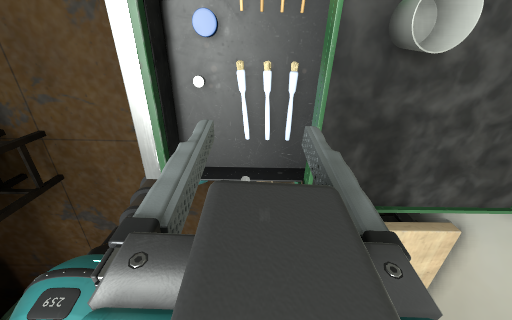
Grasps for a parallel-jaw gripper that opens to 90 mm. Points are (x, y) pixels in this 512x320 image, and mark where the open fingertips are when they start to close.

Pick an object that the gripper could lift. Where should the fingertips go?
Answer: [[259, 105], [275, 104]]

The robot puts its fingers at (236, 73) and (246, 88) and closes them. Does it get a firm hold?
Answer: No

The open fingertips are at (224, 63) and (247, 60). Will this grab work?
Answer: No

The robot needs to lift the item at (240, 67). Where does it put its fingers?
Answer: [[229, 99], [257, 97]]

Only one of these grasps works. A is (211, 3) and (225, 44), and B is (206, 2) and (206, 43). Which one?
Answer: B

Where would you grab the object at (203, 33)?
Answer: [[199, 41], [214, 4]]

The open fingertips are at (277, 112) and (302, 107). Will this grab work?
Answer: Yes

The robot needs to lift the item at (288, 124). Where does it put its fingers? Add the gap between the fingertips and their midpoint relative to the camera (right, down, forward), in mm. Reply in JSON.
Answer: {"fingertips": [[280, 98], [301, 98]], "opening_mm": 46, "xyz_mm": [74, -130, 457]}

